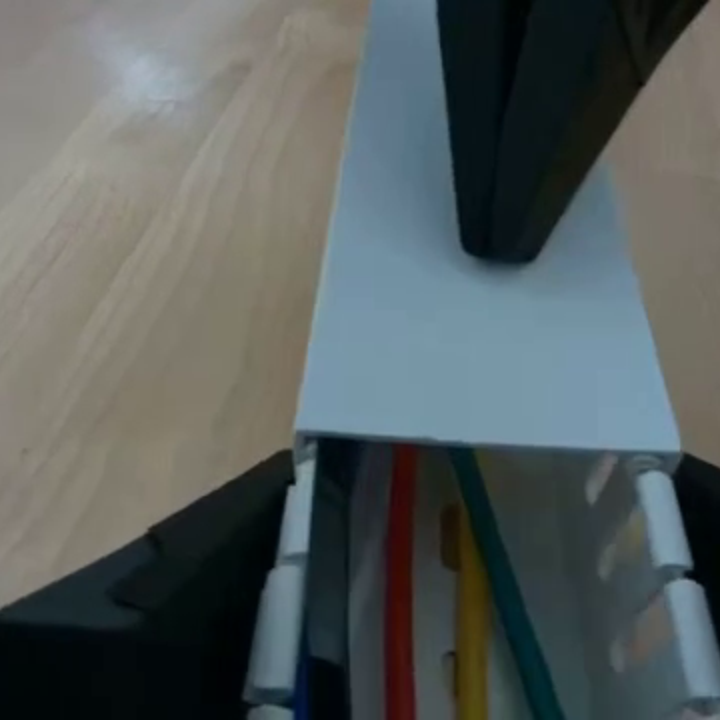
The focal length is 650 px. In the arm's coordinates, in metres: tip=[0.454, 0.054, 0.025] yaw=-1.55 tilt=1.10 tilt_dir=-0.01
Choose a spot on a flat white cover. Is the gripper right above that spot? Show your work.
Flat white cover: at (483, 329)
Going straight down, the gripper lands at: (488, 478)
Error right in the image ≈ -0.004 m
Error up in the image ≈ 0.006 m
Image right, in the arm's axes = (cos(yaw), sin(yaw)) = (cos(-1.55), sin(-1.55)) = (0.021, -1.000)
Image up, in the arm's axes = (-sin(yaw), cos(yaw)) = (1.000, 0.021)
Move = error right · image right + error up · image up = -0.004 · (0.021, -1.000) + 0.006 · (1.000, 0.021) = (0.006, 0.004) m
New position = tip + move = (0.454, 0.054) + (0.006, 0.004) = (0.460, 0.058) m
Distance to move = √(0.006² + 0.004²) = 0.007 m
Lined up (within 0.02 m)? 0.007 < 0.02, so yes
